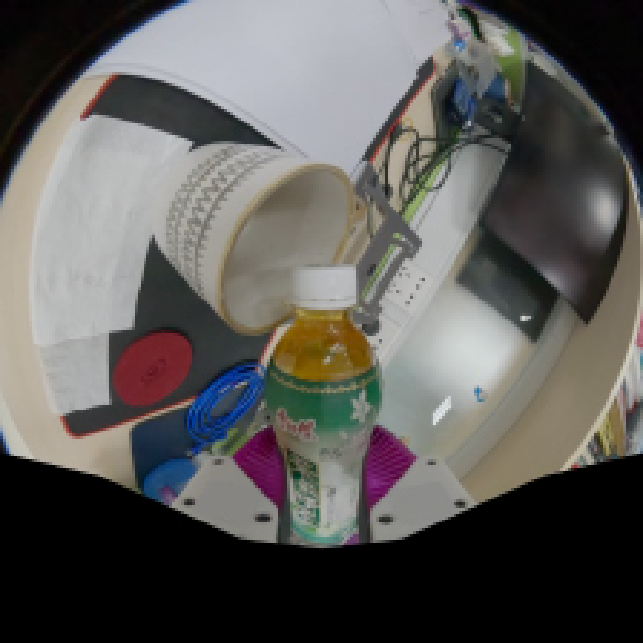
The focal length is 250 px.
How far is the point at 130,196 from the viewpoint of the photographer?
89mm

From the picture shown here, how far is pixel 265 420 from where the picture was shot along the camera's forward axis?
46.6 centimetres

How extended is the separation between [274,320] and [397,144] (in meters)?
0.318

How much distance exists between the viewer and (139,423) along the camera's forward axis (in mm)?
191

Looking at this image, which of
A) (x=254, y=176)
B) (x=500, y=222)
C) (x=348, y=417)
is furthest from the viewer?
(x=500, y=222)

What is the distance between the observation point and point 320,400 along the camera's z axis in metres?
0.095

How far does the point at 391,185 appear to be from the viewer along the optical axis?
347 mm

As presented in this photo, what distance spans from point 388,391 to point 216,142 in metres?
0.528

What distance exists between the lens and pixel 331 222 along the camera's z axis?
135 millimetres

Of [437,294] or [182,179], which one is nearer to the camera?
[182,179]

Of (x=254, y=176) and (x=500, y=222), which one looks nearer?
(x=254, y=176)

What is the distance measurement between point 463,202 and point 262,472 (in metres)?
0.529

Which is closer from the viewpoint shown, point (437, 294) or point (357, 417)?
point (357, 417)

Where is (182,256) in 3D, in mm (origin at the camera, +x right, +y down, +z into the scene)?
(-59, -27, 91)

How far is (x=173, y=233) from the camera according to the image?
9.0 centimetres

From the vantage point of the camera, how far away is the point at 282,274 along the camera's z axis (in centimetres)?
15.4

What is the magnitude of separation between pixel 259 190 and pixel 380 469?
0.390 feet

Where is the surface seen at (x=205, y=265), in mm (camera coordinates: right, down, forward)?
(-42, -20, 82)

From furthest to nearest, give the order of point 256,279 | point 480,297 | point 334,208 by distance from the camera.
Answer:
point 480,297
point 256,279
point 334,208

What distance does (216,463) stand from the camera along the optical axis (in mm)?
92

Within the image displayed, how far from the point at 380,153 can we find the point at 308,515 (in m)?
0.373

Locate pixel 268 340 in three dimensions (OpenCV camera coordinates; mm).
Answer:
(-71, 26, 327)

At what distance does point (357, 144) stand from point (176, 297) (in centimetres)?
22.4
